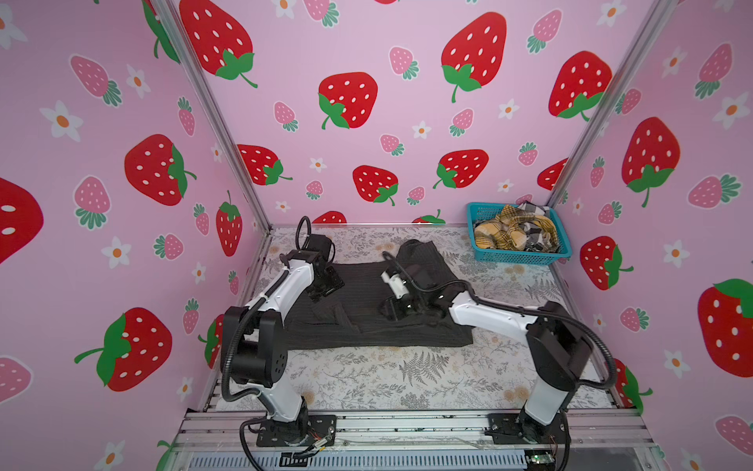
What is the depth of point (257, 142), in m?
0.973
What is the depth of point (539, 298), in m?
1.016
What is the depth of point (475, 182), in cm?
111.0
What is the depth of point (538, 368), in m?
0.499
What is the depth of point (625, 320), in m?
0.821
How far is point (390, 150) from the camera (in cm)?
100.6
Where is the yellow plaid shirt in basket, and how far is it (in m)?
(505, 233), 1.071 m
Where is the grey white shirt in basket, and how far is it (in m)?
(537, 238), 1.004 m
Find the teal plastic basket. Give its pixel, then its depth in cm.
(477, 211), 119.7 cm
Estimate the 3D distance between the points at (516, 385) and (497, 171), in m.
0.735
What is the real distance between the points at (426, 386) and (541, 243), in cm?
62.1
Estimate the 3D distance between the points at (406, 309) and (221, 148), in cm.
80.0
